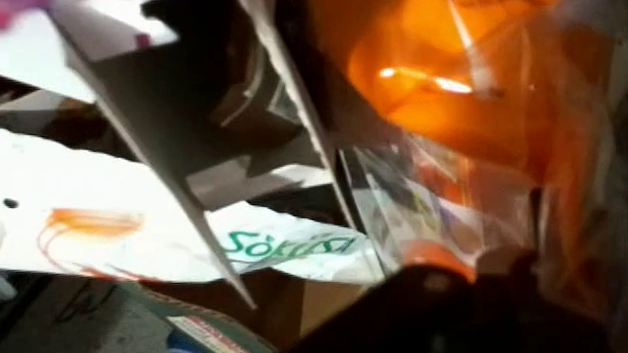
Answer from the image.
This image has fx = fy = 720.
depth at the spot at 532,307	11 centimeters.
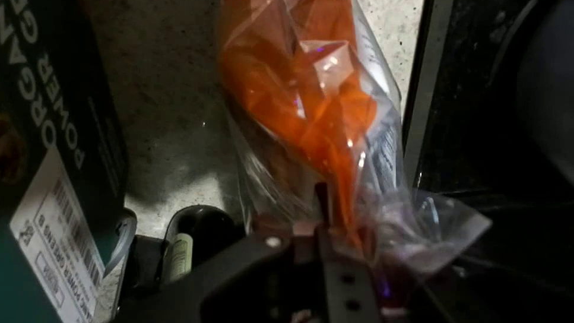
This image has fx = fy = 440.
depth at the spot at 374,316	9 centimeters.
